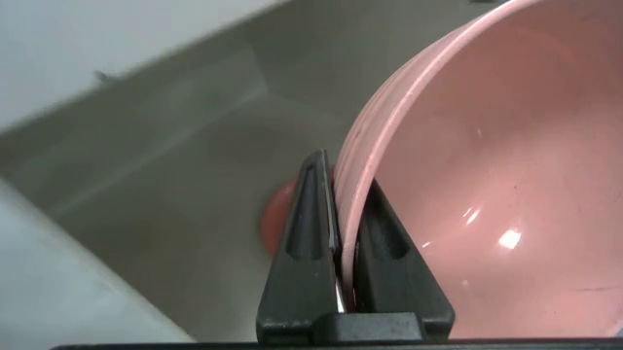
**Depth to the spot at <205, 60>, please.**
around 63.5 cm

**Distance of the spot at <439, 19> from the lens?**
around 33.8 cm

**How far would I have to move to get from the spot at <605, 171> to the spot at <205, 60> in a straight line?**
around 64.6 cm

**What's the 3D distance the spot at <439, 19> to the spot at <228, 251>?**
around 35.7 cm

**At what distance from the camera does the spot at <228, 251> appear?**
around 39.1 cm

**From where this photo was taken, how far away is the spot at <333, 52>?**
around 48.8 cm

